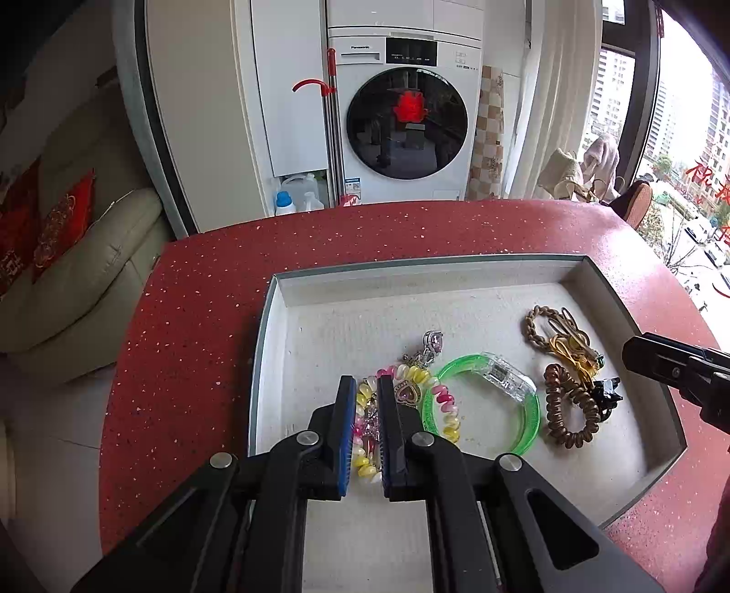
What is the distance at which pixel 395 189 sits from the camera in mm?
1135

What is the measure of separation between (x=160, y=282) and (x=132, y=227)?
0.524 metres

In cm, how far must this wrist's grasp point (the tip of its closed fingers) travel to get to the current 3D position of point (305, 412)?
5.9

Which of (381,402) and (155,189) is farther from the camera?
(155,189)

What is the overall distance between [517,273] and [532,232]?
0.394 feet

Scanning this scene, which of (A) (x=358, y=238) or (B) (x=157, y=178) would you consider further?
(B) (x=157, y=178)

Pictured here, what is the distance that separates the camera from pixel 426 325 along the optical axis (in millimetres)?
206

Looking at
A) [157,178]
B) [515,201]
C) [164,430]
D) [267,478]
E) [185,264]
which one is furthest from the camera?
[157,178]

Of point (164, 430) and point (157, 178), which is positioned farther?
point (157, 178)

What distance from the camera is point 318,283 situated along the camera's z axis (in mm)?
206

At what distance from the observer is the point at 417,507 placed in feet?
0.411

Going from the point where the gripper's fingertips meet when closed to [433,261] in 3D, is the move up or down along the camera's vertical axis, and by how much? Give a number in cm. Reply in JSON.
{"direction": "up", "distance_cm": 7.3}

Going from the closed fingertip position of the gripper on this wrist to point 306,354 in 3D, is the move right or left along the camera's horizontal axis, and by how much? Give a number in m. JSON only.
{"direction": "left", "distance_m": 0.043}

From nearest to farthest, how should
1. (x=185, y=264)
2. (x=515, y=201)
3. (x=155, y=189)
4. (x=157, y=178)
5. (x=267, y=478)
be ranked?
1. (x=267, y=478)
2. (x=185, y=264)
3. (x=515, y=201)
4. (x=157, y=178)
5. (x=155, y=189)

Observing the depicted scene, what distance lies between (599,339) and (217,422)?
314mm

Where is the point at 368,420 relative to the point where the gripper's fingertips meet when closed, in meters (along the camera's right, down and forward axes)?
(0.000, 0.027, 0.021)

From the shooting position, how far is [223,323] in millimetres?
217

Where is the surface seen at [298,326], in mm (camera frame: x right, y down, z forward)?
(-53, 11, 208)

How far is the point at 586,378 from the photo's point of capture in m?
0.149

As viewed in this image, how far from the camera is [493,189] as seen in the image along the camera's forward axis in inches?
47.96

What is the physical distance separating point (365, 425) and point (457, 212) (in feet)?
0.903

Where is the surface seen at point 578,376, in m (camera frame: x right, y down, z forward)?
(0.147, 0.045, 0.153)

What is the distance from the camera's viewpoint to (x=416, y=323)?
207mm

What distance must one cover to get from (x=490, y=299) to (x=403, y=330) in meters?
0.082

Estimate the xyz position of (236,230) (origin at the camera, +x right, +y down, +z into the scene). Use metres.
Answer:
(-0.160, -0.099, 0.306)

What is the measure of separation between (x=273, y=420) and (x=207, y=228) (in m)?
0.895

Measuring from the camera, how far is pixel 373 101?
82.5 cm
